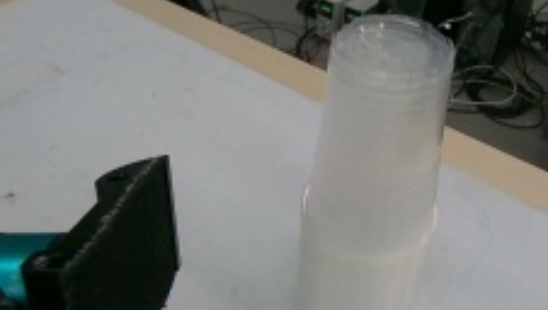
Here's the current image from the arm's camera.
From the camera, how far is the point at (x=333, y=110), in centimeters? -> 21.7 centimeters
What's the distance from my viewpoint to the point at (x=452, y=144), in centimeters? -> 47.8 centimeters
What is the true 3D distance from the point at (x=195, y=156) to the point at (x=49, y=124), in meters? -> 0.135 meters
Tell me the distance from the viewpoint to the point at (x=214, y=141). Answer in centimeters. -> 44.6 centimeters
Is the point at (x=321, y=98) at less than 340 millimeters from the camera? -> no
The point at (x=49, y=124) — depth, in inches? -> 18.3 inches
